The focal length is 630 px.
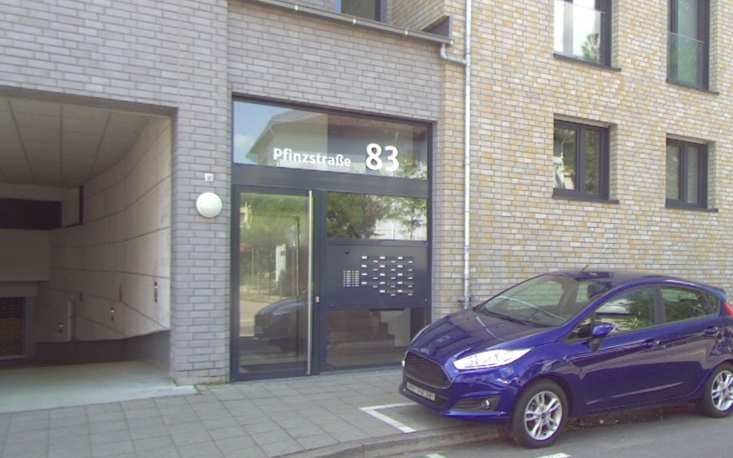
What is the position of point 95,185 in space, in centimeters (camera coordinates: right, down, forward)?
(-636, -96, 1587)

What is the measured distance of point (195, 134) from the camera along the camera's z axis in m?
7.46

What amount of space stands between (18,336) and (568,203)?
2543 cm

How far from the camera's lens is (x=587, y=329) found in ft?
18.0

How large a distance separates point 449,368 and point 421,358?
18.5 inches

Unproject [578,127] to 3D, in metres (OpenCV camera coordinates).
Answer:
(3.52, -1.61, 10.26)

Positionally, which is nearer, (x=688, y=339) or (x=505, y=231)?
(x=688, y=339)

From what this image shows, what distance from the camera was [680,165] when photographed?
1136cm

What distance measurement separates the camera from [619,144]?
406 inches

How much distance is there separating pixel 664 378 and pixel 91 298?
14.0 meters

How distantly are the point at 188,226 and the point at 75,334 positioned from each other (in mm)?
12209

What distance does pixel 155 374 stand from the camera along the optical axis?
761 centimetres

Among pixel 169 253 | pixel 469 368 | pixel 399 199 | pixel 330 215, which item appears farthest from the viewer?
pixel 330 215

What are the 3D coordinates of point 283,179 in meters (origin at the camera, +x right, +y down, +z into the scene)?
(-1.01, -0.59, 8.12)

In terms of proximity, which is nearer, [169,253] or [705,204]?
[169,253]

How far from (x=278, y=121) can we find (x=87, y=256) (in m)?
9.08

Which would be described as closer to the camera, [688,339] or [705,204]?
[688,339]

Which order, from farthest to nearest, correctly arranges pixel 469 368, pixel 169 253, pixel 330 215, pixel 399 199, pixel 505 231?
1. pixel 330 215
2. pixel 399 199
3. pixel 505 231
4. pixel 169 253
5. pixel 469 368

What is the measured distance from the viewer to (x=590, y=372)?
5.54m

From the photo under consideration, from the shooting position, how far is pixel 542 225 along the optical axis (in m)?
9.52

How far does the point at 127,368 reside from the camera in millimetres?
8183

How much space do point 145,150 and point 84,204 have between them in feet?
27.7

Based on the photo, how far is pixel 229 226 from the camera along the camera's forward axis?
7.79 m
